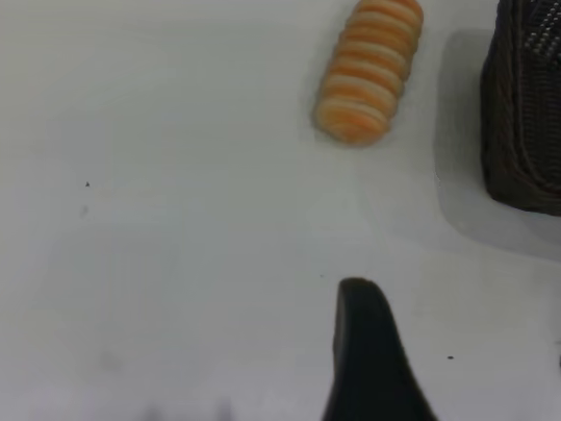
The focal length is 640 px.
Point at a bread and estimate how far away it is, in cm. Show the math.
Position in the image: (368, 66)
Opposite edges: (333, 51), (407, 80)
Apparent size = sqrt((407 - 333)^2 + (80 - 51)^2) = 79 px
Actual size: about 6.4 cm
Distance = focal length * actual size / apparent size = 640 * 6.4 / 79 = 51.8 cm
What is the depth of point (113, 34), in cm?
54.5
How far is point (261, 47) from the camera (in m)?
0.552
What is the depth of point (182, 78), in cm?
53.5
